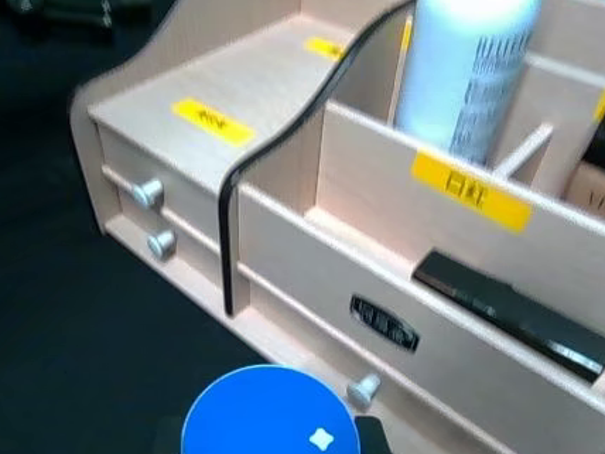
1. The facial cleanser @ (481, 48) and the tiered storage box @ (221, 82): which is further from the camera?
The tiered storage box
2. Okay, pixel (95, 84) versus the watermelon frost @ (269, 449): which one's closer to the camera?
The watermelon frost @ (269, 449)
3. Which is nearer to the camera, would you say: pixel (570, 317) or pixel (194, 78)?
Pixel (570, 317)
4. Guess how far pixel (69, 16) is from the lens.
Around 11.6 in
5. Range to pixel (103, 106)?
Around 11.3 in
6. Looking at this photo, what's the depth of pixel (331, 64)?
Around 13.1 in
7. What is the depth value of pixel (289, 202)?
Around 10.7 in
